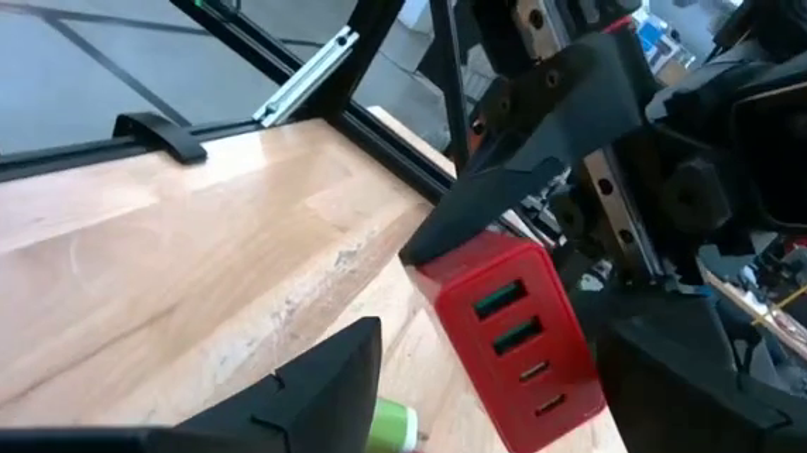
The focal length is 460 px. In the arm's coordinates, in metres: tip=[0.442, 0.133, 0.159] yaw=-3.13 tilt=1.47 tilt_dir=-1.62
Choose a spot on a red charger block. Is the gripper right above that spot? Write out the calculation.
Red charger block: pixel (491, 287)
Spot straight below the gripper: (486, 334)
Offset right in the picture ≈ -0.009 m
Offset up in the picture ≈ -0.006 m, after correcting for the viewing angle (in raw pixels, the point is above the landing spot)
Picture right, in the arm's axes = (cos(yaw), sin(yaw)) = (cos(-3.13), sin(-3.13)) = (-1.000, -0.012)
Picture up, in the arm's axes = (-sin(yaw), cos(yaw)) = (0.012, -1.000)
Move = offset right × picture right + offset up × picture up = -0.009 × (-1.000, -0.012) + (-0.006) × (0.012, -1.000) = (0.009, 0.006) m
Goal = tip + move = (0.442, 0.133) + (0.009, 0.006) = (0.451, 0.139) m
Length of the move = √(0.009² + 0.006²) = 0.011 m
Lined up (within 0.02 m)? 0.011 < 0.02, so yes
